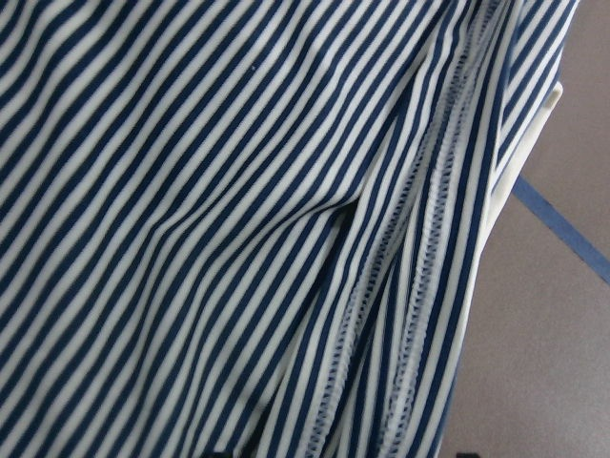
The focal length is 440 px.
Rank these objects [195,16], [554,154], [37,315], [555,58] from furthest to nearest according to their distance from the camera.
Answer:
[554,154]
[555,58]
[195,16]
[37,315]

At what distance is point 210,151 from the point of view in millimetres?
149

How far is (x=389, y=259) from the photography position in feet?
0.541

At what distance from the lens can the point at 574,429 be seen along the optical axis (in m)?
0.207

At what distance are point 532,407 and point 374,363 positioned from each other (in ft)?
0.319

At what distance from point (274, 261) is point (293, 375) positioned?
0.039 m

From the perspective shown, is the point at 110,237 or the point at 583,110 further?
the point at 583,110

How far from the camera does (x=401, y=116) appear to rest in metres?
0.172

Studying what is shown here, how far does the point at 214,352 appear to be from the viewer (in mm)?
146

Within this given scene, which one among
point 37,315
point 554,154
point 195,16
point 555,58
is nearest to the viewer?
point 37,315

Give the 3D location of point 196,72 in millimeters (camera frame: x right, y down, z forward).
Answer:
(-37, -52, 148)

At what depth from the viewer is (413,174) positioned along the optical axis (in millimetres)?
172

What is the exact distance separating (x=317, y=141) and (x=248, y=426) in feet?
0.332

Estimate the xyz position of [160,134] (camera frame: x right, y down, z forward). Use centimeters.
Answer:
(-4.8, -3.1, 14.4)

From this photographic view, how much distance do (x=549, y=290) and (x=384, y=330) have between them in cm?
10.1

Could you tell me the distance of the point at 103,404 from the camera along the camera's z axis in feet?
0.440

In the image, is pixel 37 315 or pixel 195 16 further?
pixel 195 16

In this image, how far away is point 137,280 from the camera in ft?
0.458

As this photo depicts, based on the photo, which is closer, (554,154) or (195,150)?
(195,150)

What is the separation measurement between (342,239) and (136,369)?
81mm

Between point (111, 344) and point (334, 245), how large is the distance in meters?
0.080

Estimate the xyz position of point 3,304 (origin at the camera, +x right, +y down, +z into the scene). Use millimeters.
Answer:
(-89, 23, 128)

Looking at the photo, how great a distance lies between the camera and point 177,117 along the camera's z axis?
0.478 feet
